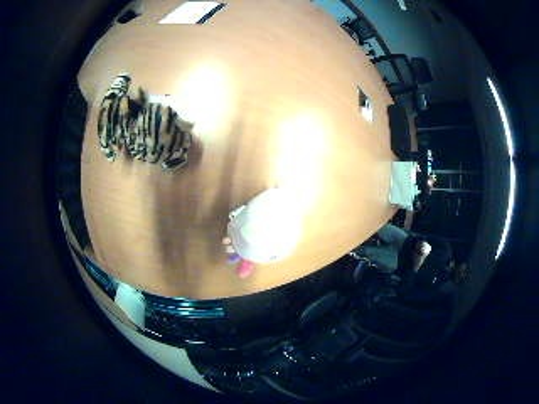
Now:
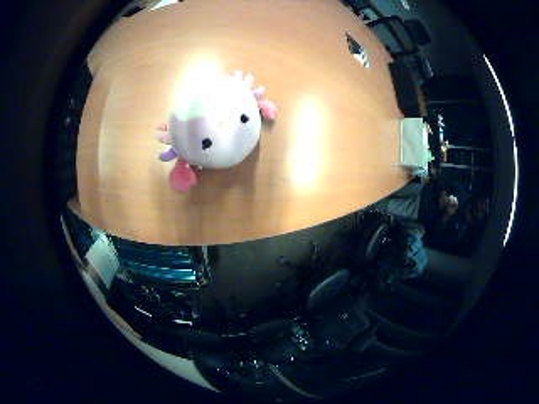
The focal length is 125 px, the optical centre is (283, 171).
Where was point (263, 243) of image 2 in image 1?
hidden
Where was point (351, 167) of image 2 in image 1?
[347, 222]
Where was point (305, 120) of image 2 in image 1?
[319, 197]
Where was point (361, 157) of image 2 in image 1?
[355, 211]
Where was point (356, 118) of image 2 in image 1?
[355, 181]
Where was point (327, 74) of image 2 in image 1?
[339, 147]
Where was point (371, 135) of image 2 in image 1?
[365, 190]
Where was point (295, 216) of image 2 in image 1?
[304, 266]
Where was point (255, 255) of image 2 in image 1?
hidden
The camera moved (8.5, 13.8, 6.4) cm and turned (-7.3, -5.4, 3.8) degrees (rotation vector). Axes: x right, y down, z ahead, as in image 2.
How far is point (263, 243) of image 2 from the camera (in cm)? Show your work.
Match in image 1: hidden, so can't triangulate
Depth by eye ≈ 106.3 cm
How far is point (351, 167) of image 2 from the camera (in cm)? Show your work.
Match in image 1: (347, 222)
Lens distortion: too large to triangulate
Depth by eye ≈ 36.4 cm
